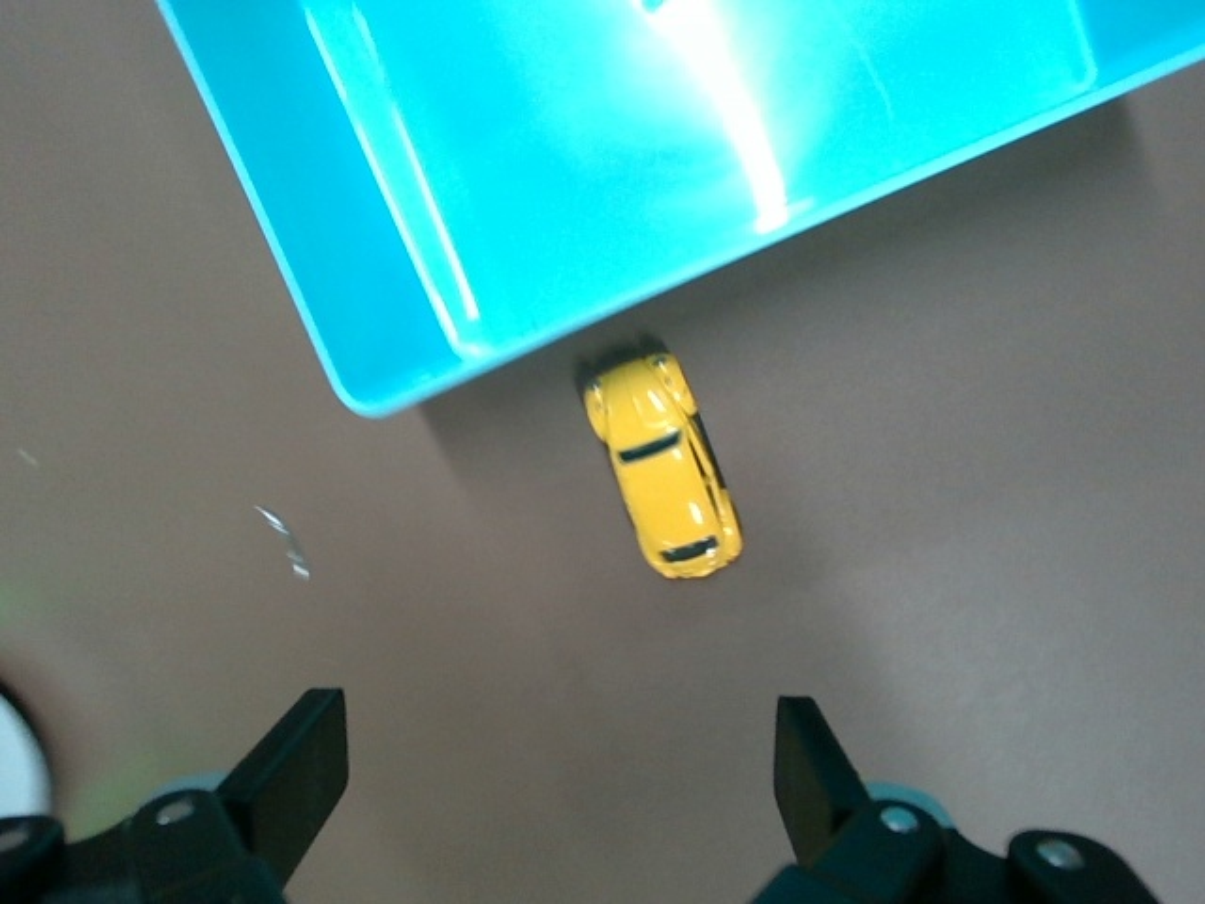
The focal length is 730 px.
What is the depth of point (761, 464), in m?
0.349
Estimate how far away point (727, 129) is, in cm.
32.3
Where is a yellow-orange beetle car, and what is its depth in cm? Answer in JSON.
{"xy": [637, 400], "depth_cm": 32.2}
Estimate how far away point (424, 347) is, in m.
0.328
